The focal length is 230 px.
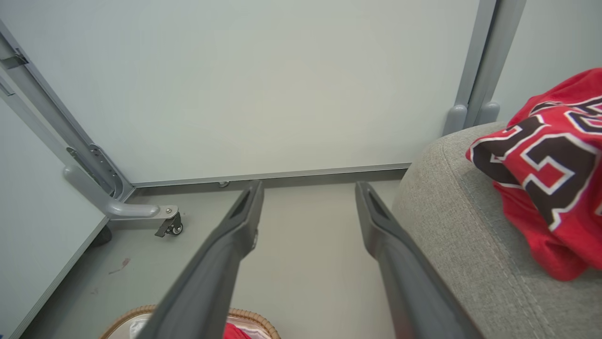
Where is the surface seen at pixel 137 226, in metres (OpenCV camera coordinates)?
(-0.504, 0.177, 0.696)

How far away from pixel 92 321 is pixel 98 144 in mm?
452

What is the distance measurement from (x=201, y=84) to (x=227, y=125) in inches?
4.43

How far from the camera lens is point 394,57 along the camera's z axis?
450 millimetres

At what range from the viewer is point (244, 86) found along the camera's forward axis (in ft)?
1.663

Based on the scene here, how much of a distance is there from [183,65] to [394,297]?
1.844 feet

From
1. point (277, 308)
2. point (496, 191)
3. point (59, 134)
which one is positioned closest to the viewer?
point (496, 191)

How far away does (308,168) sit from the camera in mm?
649

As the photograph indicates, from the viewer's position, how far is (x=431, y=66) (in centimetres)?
45.6

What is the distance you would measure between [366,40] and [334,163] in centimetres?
30.5

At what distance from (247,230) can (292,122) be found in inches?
19.28

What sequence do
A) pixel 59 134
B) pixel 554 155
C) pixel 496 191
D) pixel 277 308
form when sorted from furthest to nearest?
pixel 59 134 > pixel 277 308 > pixel 496 191 > pixel 554 155

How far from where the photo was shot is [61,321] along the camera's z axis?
50.1 centimetres

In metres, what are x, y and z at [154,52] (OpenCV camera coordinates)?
(-0.304, -0.242, 0.467)

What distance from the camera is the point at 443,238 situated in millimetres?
215

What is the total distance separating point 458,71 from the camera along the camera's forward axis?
0.459 m

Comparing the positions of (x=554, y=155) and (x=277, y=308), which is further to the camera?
(x=277, y=308)

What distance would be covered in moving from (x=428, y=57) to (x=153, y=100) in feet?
2.000

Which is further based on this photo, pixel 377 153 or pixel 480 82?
pixel 377 153

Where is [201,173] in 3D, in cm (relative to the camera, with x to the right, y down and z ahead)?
(-29.8, 1.4, 68.4)

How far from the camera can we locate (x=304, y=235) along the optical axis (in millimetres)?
584

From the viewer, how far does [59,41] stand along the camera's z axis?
456 millimetres

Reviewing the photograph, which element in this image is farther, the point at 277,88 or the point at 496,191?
the point at 277,88
